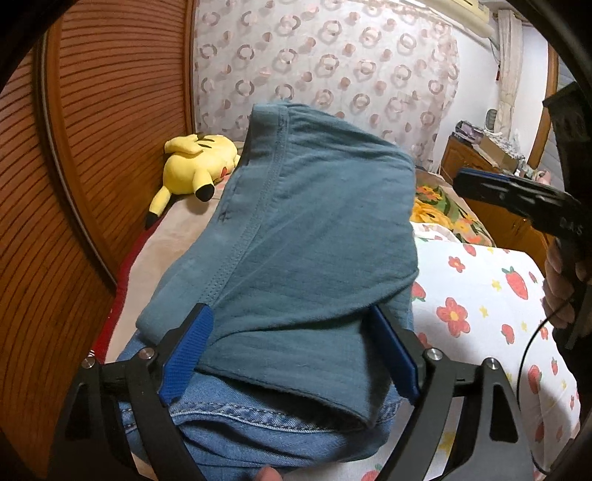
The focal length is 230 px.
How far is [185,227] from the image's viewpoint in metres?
0.580

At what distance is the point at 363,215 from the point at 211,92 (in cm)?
192.2

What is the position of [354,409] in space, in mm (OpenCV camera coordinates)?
(28, 68, 78)

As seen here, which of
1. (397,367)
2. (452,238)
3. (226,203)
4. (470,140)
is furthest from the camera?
(470,140)

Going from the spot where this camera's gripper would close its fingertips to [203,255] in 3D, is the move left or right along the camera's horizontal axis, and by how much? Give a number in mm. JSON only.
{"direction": "left", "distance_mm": 48}

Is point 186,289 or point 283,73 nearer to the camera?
point 186,289

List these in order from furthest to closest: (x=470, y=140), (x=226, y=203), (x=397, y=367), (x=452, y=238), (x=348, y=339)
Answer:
(x=470, y=140) > (x=452, y=238) > (x=226, y=203) > (x=348, y=339) > (x=397, y=367)

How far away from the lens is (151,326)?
93 millimetres

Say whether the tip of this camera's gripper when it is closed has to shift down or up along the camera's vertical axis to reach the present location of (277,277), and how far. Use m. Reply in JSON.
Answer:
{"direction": "up", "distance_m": 0.021}

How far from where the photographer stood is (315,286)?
0.111 m

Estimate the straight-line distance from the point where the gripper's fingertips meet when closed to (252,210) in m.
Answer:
0.063

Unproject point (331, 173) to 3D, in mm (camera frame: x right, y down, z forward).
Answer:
(28, -51, 146)

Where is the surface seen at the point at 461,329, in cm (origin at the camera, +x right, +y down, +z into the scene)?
(19.0, 8.8, 19.0)

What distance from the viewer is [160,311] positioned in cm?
9.8

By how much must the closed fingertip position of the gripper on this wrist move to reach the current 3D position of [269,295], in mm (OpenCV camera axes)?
(-9, -12, -22)

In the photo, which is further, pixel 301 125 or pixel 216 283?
pixel 301 125

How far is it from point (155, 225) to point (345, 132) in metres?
0.615

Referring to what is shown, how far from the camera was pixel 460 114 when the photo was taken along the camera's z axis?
1.363 meters

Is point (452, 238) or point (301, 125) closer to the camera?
point (301, 125)

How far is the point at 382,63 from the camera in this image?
122.3 cm

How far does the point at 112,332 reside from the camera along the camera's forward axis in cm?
35.2

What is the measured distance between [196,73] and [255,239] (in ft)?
6.455

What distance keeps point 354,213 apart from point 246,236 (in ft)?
0.206

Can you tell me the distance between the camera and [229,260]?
11.9 cm

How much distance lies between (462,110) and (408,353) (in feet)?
7.673

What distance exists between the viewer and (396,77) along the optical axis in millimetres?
1286

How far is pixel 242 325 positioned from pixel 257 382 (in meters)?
0.028
